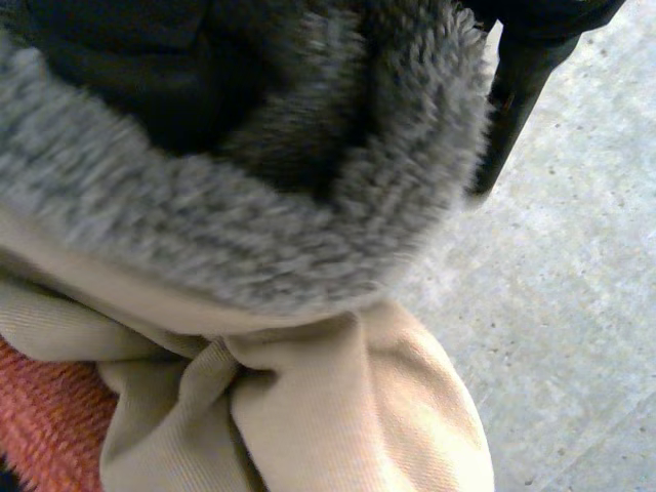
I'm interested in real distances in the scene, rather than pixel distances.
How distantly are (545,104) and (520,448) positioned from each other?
0.51 m

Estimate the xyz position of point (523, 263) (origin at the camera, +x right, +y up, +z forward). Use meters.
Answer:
(0.281, -0.030, 0.568)

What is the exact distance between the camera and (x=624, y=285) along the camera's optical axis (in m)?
0.57

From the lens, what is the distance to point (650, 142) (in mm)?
537

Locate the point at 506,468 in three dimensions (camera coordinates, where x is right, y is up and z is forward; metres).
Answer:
(0.287, -0.356, 0.629)

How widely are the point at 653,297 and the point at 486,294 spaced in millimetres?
243

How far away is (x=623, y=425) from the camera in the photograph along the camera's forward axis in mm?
614

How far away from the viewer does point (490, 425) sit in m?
0.61

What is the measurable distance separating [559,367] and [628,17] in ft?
1.58

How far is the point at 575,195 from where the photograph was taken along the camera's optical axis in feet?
1.81

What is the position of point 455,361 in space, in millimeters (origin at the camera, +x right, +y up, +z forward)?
(193, -175, 594)

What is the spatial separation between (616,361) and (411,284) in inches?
13.11

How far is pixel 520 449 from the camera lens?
623mm

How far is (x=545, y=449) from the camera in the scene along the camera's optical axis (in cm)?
62.3

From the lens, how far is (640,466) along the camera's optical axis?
627 millimetres

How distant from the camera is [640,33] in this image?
0.51m

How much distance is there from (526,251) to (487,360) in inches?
6.69

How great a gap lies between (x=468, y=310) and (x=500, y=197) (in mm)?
165
